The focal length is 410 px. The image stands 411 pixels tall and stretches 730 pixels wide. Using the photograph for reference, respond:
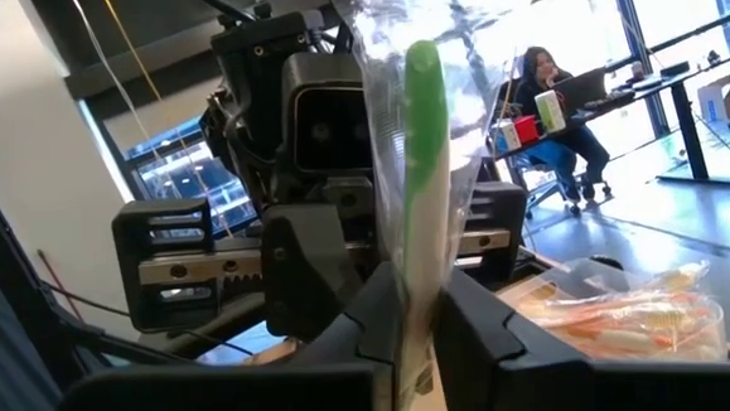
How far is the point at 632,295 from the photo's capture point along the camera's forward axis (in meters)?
0.361

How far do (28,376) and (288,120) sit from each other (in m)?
3.188

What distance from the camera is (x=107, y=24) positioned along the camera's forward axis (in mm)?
3325

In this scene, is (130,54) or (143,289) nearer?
(143,289)

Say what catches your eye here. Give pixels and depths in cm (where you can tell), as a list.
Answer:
- clear bin (625,313)
- stem (425,143): 8.0 cm
- person (550,81)

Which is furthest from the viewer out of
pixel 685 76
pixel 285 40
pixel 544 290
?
pixel 685 76

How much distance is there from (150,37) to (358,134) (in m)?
3.858

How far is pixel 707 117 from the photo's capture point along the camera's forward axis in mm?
3563

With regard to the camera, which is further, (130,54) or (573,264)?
(130,54)

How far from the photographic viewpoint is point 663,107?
3.512 m

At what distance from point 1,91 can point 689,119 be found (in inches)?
194.35

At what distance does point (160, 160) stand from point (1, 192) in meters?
1.126

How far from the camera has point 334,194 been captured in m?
0.191

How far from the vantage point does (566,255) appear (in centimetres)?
250.8

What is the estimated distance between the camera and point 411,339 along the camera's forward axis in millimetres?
89

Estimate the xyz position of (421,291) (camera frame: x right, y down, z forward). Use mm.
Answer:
(12, 18, 87)

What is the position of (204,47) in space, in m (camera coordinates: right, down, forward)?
(-1.324, -1.311, 3.418)

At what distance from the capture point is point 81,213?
334.0cm
